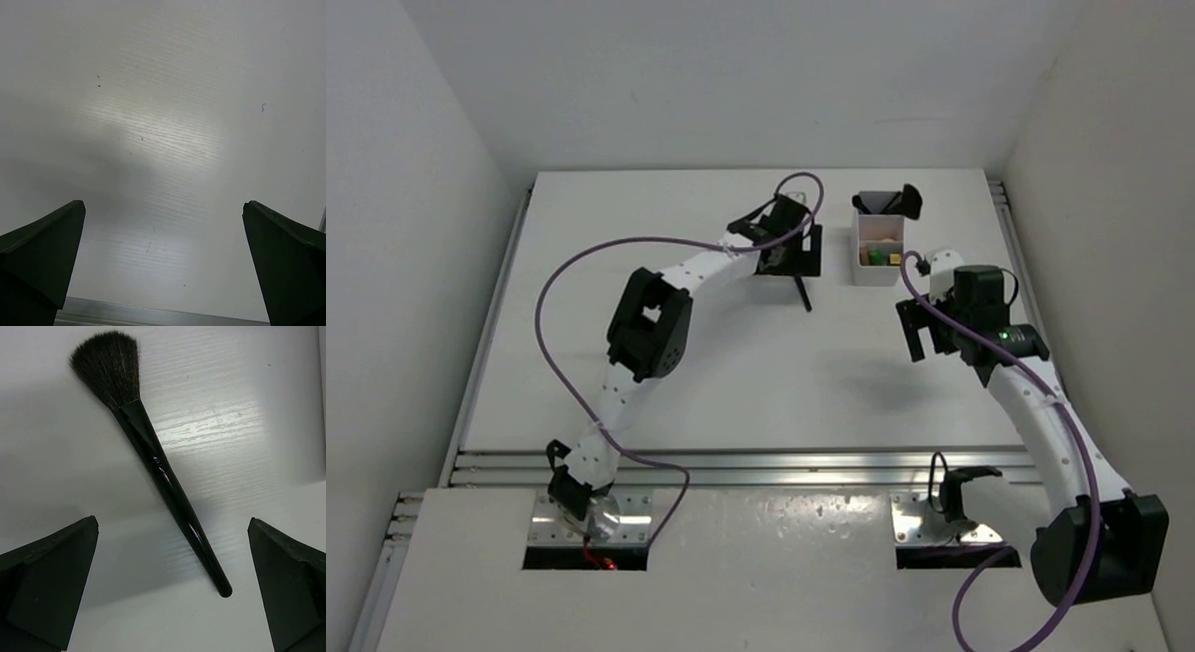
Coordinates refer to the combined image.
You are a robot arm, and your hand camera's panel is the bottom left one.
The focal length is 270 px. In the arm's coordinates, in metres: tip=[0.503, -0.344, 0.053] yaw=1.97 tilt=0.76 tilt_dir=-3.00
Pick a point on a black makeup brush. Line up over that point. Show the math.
Black makeup brush: at (158, 458)
Spot straight below the gripper: (163, 510)
Gap right in the image ≈ -0.004 m
Gap up in the image ≈ 0.035 m
Image right, in the arm's axes = (cos(yaw), sin(yaw)) = (cos(1.97), sin(1.97)) = (-0.389, 0.921)
Image up, in the arm's axes = (-sin(yaw), cos(yaw)) = (-0.921, -0.389)
Move = gap right * image right + gap up * image up = -0.004 * (-0.389, 0.921) + 0.035 * (-0.921, -0.389) = (-0.031, -0.017) m
New position = tip + move = (0.503, -0.344) + (-0.031, -0.017) = (0.472, -0.361) m
Distance to move = sqrt((-0.031)^2 + (-0.017)^2) = 0.035 m
Already lined up (within 0.02 m)? 0.035 >= 0.02, so no
